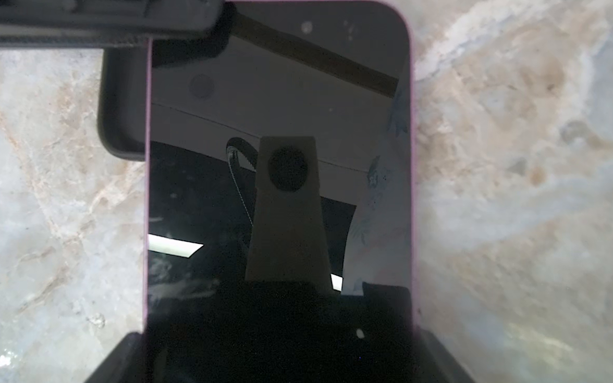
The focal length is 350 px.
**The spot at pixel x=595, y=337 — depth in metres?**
0.096

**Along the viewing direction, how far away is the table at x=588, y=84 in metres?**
0.095

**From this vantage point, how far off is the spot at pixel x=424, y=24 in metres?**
0.103

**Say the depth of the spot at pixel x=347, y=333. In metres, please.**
0.092

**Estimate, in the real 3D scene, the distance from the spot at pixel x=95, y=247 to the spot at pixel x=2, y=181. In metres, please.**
0.057

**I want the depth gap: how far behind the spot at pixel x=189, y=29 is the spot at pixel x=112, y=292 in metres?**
0.047

